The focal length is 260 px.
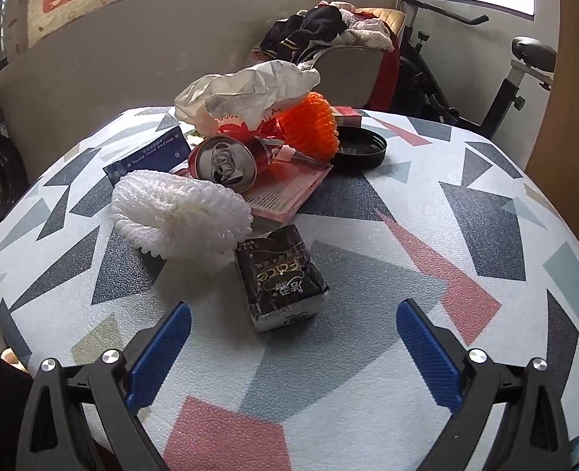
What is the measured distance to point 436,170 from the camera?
0.283 meters

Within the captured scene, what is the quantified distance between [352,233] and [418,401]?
0.137m

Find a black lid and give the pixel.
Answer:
[359, 148]

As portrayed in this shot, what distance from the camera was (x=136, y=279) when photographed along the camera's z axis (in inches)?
6.92

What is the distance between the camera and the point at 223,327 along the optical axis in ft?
0.490

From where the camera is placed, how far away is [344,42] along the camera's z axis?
0.658 metres

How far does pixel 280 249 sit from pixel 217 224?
0.044m

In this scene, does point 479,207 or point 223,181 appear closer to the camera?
point 223,181

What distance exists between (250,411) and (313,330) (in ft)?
0.204

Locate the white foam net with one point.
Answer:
[178, 213]

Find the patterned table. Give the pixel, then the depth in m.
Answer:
[482, 223], 0.209 m

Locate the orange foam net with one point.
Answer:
(313, 127)

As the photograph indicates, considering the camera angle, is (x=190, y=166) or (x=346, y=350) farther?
(x=190, y=166)

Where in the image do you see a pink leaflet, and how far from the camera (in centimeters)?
[286, 192], 22.4 centimeters

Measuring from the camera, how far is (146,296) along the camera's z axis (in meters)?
0.165

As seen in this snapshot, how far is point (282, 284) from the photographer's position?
0.478ft

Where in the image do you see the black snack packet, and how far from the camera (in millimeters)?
(280, 284), 146 millimeters

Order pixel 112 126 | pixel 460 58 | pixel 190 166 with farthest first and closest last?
pixel 460 58 > pixel 112 126 > pixel 190 166

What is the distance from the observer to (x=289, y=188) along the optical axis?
229 millimetres

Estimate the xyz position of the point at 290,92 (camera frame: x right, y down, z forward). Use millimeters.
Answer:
(1, -104, 167)

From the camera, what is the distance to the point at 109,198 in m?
0.260

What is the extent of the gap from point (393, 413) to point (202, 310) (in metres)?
0.133

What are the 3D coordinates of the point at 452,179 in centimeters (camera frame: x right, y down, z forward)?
(20.3, -6.9, 26.8)
